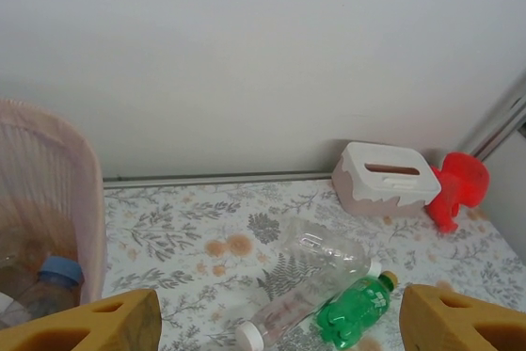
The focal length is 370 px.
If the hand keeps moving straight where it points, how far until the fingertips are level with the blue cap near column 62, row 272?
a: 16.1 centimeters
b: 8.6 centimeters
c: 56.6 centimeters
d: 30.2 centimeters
a
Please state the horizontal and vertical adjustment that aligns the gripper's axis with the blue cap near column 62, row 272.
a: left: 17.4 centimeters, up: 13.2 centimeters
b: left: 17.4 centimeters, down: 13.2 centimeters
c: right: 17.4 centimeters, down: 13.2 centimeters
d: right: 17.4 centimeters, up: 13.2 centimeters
b
